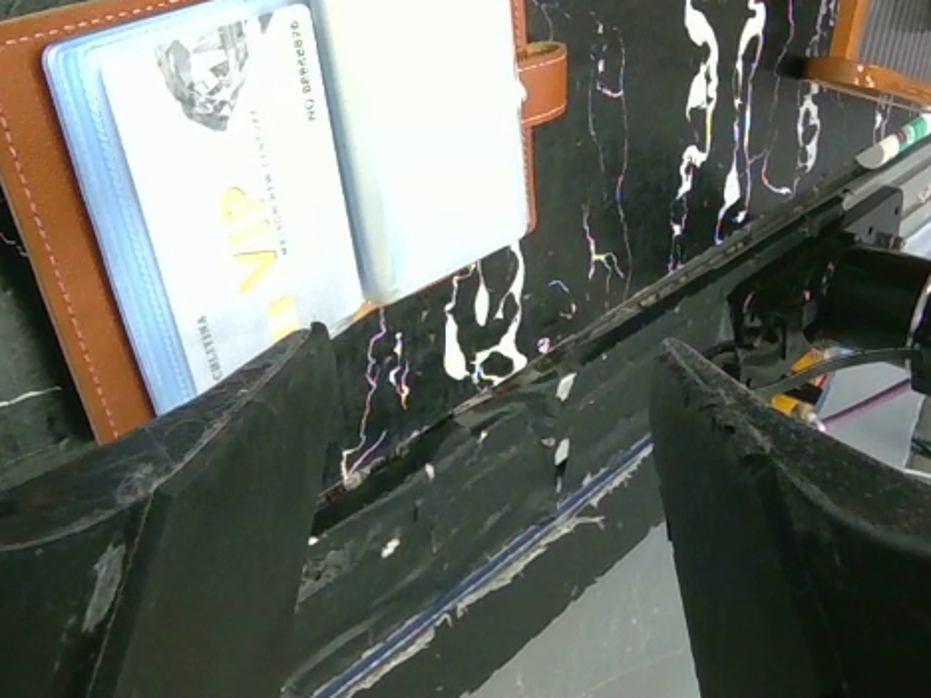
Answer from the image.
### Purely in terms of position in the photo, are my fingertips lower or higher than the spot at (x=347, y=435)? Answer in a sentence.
The fingertips are higher in the photo.

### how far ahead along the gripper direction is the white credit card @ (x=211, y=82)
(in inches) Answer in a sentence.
The approach-axis offset between the TCP and the white credit card @ (x=211, y=82) is 2.6 in.

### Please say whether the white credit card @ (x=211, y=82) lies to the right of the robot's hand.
No

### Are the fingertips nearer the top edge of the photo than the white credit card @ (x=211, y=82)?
No.

